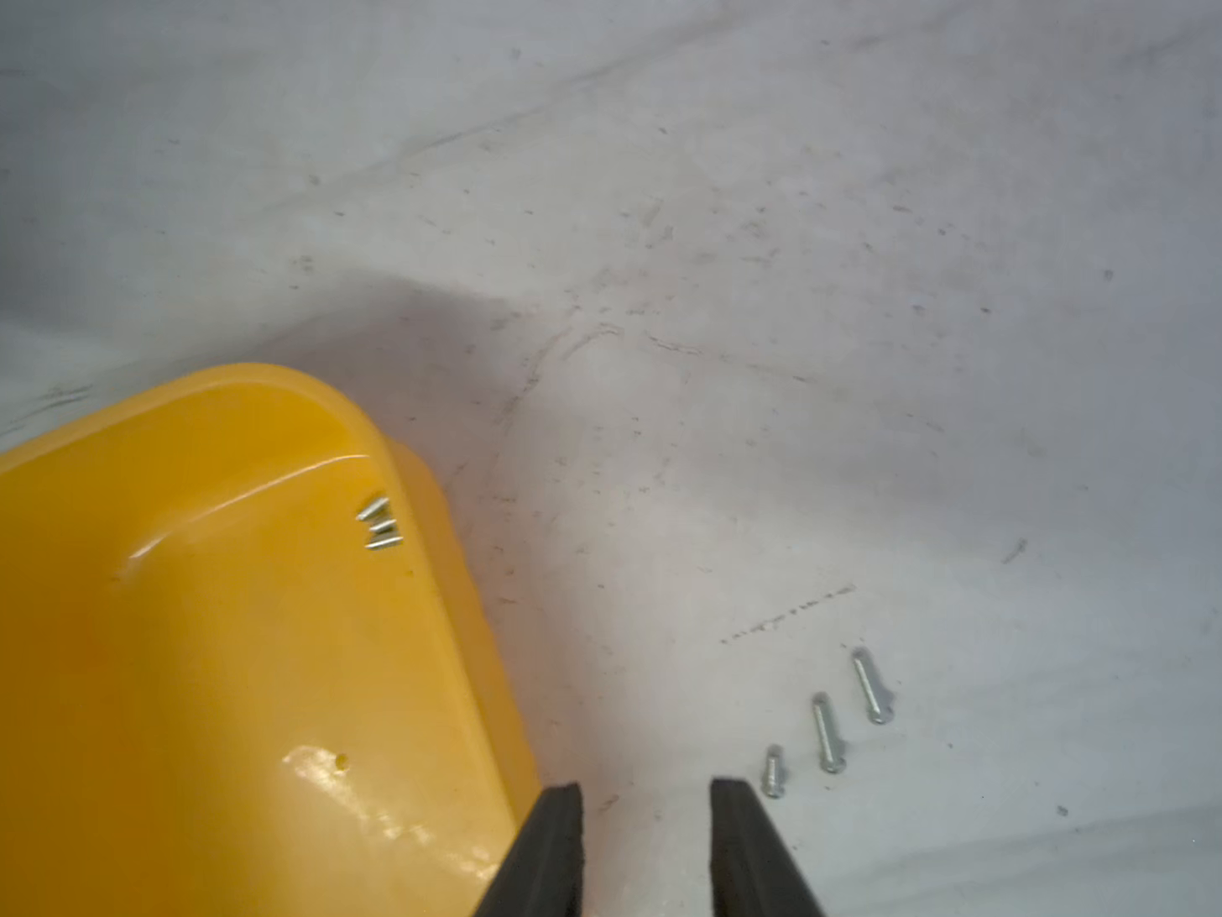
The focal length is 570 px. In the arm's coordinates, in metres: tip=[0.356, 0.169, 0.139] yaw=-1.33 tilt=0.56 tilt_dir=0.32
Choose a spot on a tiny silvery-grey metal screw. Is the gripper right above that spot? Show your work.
Tiny silvery-grey metal screw: at (832, 764)
Going straight down, the gripper lands at: (661, 669)
Gap right in the image ≈ 0.064 m
Gap up in the image ≈ -0.031 m
Image right, in the arm's axes = (cos(yaw), sin(yaw)) = (cos(-1.33), sin(-1.33)) = (0.238, -0.971)
Image up, in the arm's axes = (-sin(yaw), cos(yaw)) = (0.971, 0.238)
Move = gap right × image right + gap up × image up = 0.064 × (0.238, -0.971) + (-0.031) × (0.971, 0.238) = (-0.015, -0.070) m
Target = tip + move = (0.356, 0.169) + (-0.015, -0.070) = (0.341, 0.099) m
Distance to move = √((-0.015)² + (-0.070)²) = 0.072 m
Lined up (within 0.02 m)? 0.072 ≥ 0.02, so no
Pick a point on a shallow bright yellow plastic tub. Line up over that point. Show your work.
Shallow bright yellow plastic tub: at (211, 764)
Going straight down, the gripper lands at: (661, 669)
Gap right in the image ≈ -0.177 m
Gap up in the image ≈ -0.037 m
Image right, in the arm's axes = (cos(yaw), sin(yaw)) = (cos(-1.33), sin(-1.33)) = (0.238, -0.971)
Image up, in the arm's axes = (-sin(yaw), cos(yaw)) = (0.971, 0.238)
Move = gap right × image right + gap up × image up = -0.177 × (0.238, -0.971) + (-0.037) × (0.971, 0.238) = (-0.078, 0.163) m
Target = tip + move = (0.356, 0.169) + (-0.078, 0.163) = (0.278, 0.332) m
Distance to move = √((-0.078)² + 0.163²) = 0.181 m
Lined up before moving (within 0.02 m)? 0.181 ≥ 0.02, so no
